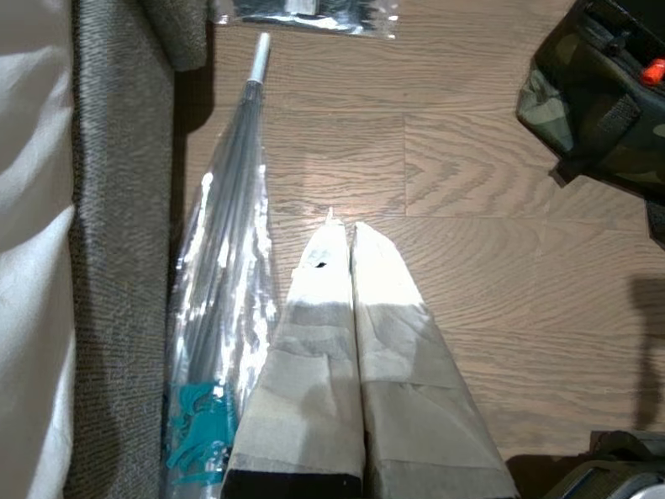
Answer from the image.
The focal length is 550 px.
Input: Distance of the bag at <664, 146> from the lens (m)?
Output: The camera is 0.59 meters from the bag at <664, 146>.
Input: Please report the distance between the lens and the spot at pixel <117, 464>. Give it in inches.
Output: Close to 15 inches.
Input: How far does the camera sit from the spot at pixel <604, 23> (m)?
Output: It's about 0.57 meters away.
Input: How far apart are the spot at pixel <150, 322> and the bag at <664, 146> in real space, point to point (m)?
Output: Around 0.54 meters, point to point.
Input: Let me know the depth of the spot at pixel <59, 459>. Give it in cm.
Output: Looks like 26 centimeters.
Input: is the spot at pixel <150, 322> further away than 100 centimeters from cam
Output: No
